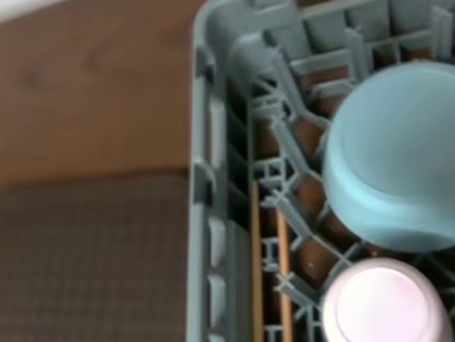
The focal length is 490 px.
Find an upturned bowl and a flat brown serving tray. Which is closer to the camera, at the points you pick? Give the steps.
Upturned bowl: at (418, 154), depth: about 27.1 cm
Flat brown serving tray: at (76, 312), depth: about 44.4 cm
Depths: 27.1 < 44.4
Closer: upturned bowl
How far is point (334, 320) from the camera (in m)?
0.24
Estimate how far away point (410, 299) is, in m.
0.23
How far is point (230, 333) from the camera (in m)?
0.32
